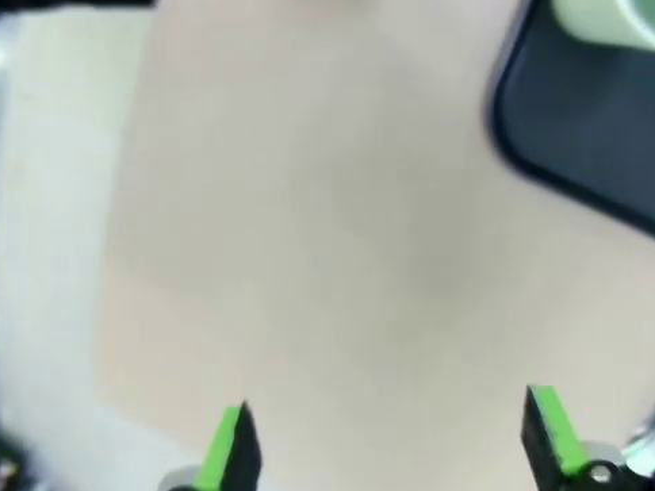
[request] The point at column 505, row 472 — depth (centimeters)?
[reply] 48.1
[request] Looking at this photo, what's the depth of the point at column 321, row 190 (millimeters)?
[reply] 410
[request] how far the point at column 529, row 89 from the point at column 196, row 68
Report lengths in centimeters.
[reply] 27.4
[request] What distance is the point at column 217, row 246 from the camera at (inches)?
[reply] 17.7
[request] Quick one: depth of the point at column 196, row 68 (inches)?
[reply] 15.5
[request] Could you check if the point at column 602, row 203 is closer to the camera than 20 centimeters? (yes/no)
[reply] no
